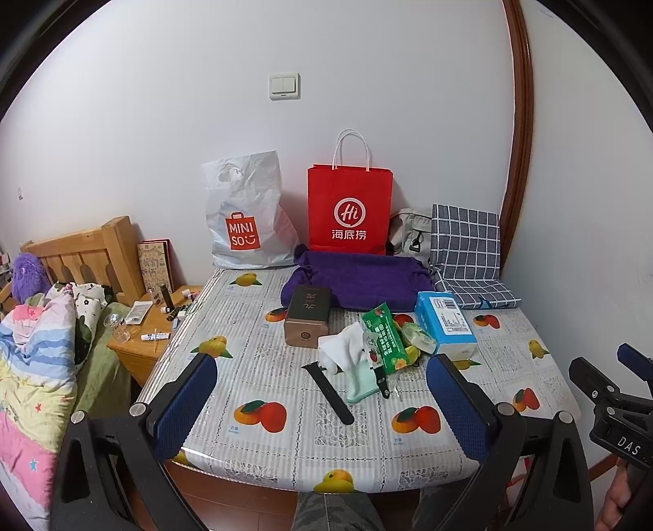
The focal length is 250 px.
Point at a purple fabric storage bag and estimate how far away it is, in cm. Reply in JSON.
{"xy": [361, 281], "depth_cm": 66.3}
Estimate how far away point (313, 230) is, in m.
0.70
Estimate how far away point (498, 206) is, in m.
0.74
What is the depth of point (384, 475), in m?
0.27
